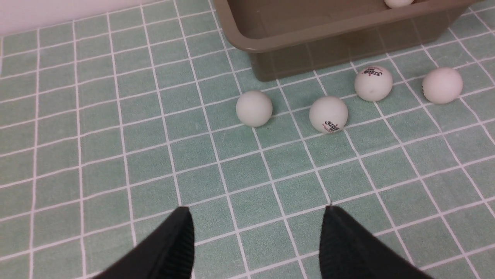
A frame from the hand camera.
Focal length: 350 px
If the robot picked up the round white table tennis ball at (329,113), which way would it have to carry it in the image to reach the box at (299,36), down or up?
Up

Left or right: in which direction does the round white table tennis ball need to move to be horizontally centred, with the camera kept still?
Left

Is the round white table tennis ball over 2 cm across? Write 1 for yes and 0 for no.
1

